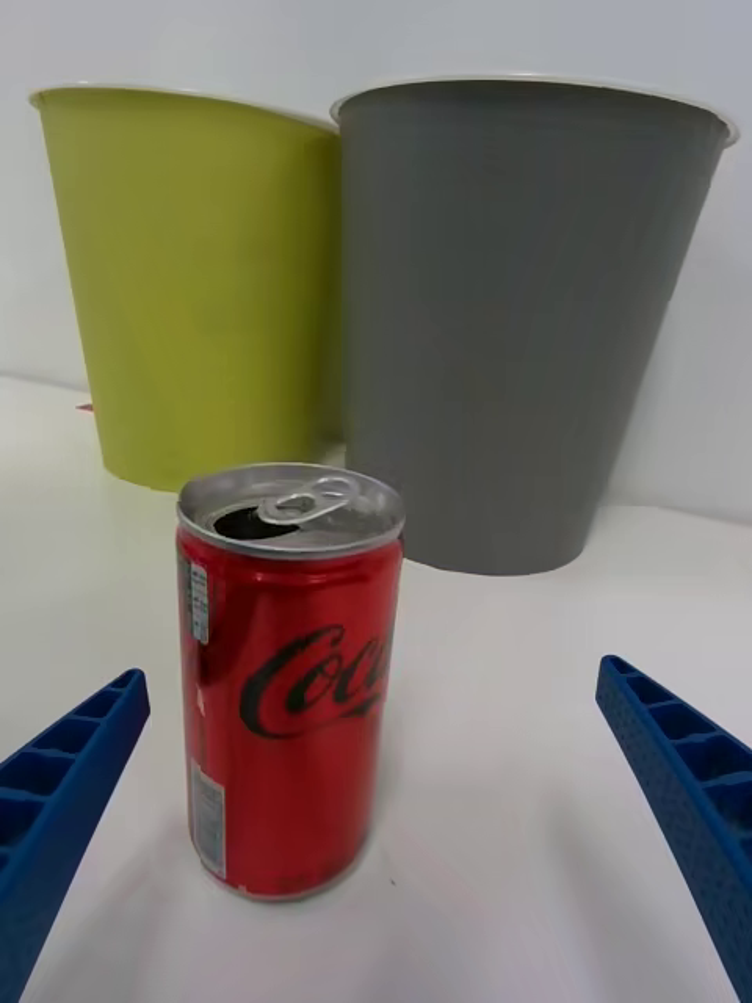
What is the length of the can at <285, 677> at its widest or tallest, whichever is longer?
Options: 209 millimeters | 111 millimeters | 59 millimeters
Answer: 111 millimeters
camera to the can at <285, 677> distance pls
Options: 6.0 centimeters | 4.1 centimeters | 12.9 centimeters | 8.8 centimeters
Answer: 12.9 centimeters
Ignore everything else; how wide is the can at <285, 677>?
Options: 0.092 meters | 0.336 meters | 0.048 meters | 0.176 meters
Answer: 0.048 meters
